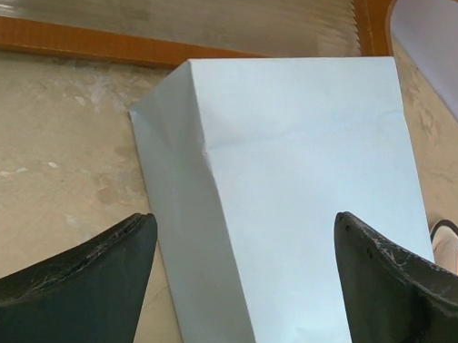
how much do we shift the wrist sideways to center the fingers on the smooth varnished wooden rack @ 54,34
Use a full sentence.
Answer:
Measured sideways from the fingers, the position of the smooth varnished wooden rack @ 54,34 is 13.8 cm to the left.
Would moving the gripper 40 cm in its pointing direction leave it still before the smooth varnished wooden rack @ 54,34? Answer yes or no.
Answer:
No.
